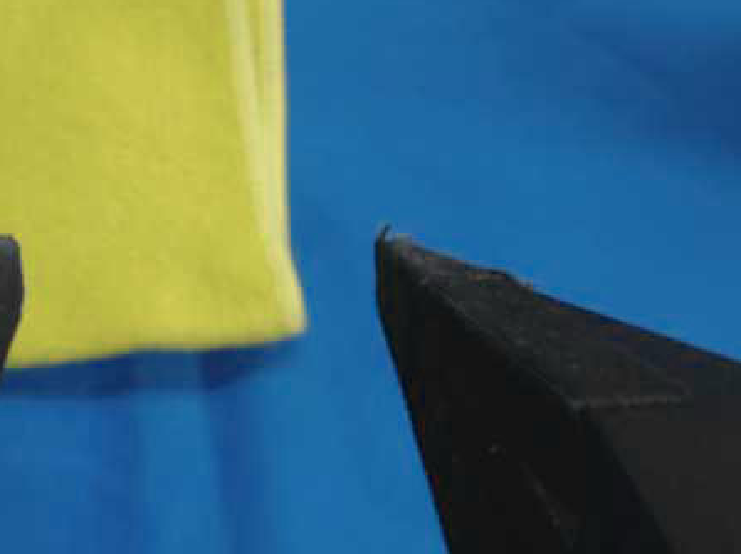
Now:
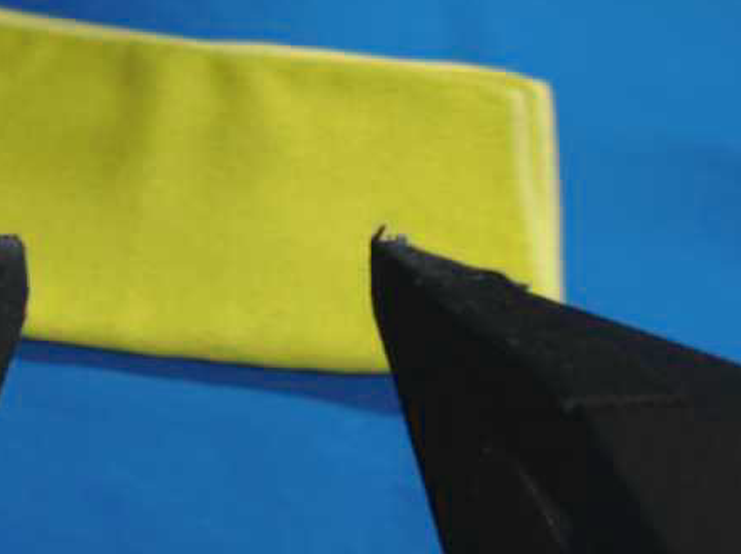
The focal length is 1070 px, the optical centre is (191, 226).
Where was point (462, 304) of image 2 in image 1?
on the gripper
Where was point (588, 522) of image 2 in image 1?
on the gripper
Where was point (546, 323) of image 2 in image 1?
on the gripper
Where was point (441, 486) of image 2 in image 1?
on the gripper
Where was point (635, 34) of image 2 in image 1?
out of view
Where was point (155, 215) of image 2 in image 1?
out of view
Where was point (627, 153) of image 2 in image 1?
out of view
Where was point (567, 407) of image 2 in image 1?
on the gripper
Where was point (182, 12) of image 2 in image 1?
out of view
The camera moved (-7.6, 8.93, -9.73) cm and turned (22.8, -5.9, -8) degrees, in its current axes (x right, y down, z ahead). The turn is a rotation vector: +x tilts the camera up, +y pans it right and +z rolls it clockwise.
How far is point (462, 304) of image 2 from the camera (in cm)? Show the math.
In image 1: it moves with the camera, so can't triangulate
Depth by eye ~ 12.5 cm
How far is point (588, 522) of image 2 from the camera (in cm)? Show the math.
In image 1: it moves with the camera, so can't triangulate
Depth by eye ~ 9.1 cm
